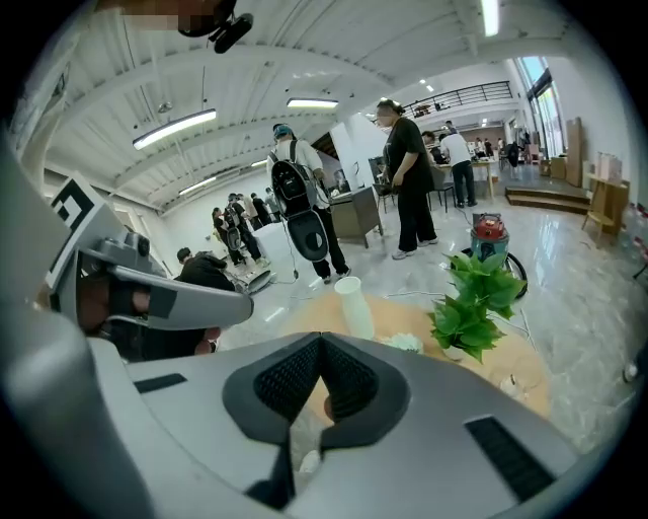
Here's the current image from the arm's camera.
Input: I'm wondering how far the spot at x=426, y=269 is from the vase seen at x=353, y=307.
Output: It's about 1.27m.
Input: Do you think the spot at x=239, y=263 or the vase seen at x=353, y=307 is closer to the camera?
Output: The vase seen at x=353, y=307 is in front.
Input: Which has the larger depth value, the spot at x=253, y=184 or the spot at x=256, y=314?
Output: That's the spot at x=253, y=184.
